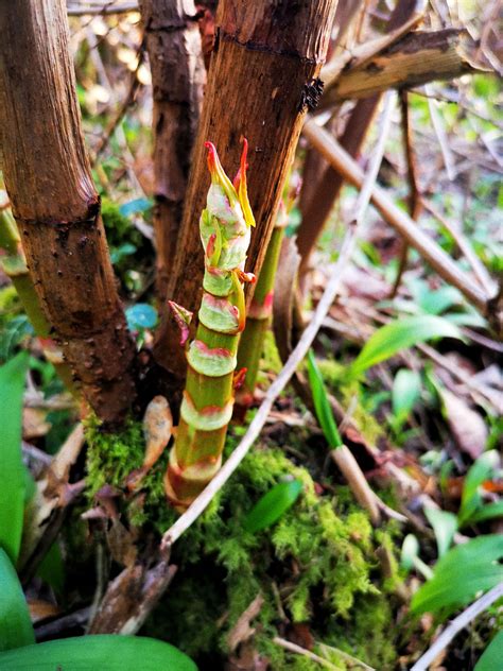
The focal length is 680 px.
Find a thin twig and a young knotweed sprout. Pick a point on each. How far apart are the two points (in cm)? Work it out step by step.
Thin twig: at (413, 184), depth ≈ 50.8 cm
Young knotweed sprout: at (212, 334), depth ≈ 30.0 cm
Difference across the image ≈ 17.8 cm
Depth difference = 50.8 − 30.0 = 20.8 cm
Distance = √(difference across the image² + depth difference²) = √(17.8² + 20.8²) = 27.4 cm
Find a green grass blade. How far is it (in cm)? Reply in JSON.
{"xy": [401, 339], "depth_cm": 44.5}
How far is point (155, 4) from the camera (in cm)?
33.7
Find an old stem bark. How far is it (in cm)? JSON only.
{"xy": [406, 65], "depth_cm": 36.2}
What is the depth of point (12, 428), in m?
0.340
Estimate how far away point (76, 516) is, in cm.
40.3
